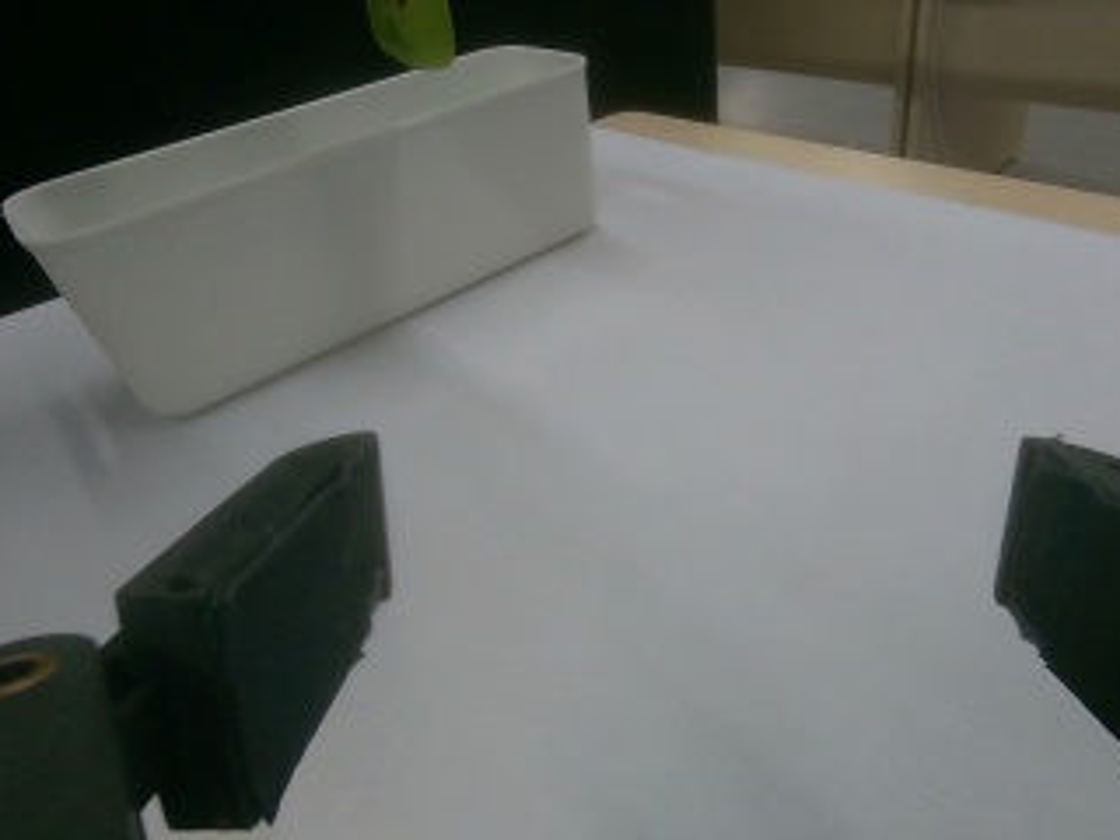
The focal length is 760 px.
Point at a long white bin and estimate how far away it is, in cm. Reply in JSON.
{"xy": [239, 246], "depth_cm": 32.8}
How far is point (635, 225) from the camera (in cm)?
45.5
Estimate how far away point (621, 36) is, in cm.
108.1
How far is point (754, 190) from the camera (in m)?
0.474
